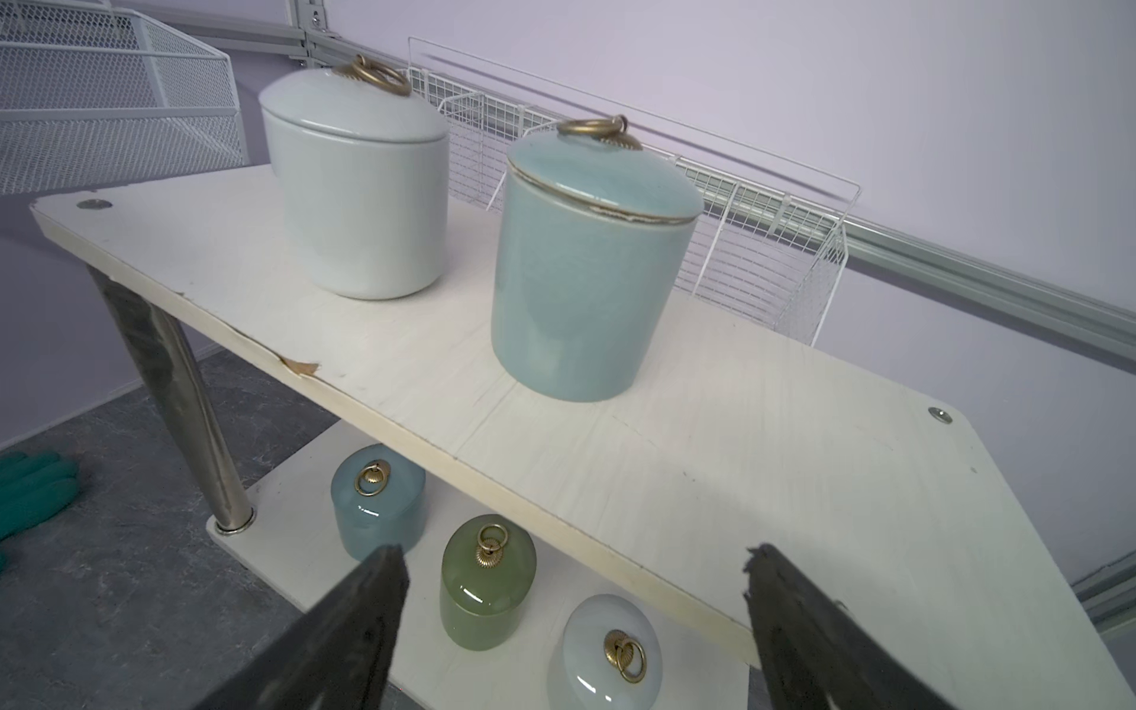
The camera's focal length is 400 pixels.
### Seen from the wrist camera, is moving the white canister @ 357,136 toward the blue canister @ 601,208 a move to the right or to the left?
Right

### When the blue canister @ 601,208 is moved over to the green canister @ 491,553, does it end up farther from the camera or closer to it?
Farther

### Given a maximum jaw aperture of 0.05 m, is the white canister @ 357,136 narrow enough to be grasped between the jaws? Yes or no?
No

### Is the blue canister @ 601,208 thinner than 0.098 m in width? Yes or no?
Yes

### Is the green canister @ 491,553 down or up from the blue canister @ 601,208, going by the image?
Down

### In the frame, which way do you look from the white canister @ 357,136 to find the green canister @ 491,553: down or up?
Down

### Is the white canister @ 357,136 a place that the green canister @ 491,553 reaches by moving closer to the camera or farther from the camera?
Closer

